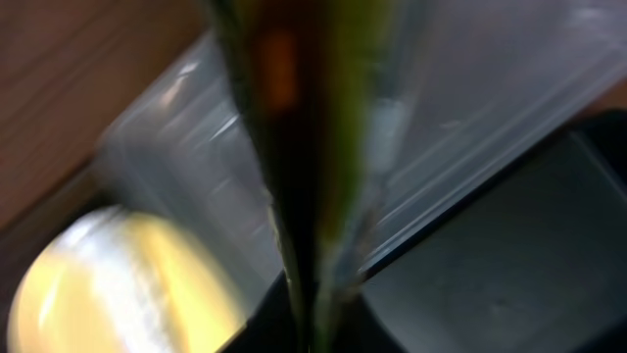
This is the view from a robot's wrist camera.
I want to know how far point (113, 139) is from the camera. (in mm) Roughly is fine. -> ~259 mm.
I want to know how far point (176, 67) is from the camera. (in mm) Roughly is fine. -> ~255 mm.
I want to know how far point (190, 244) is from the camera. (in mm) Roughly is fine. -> ~254 mm.
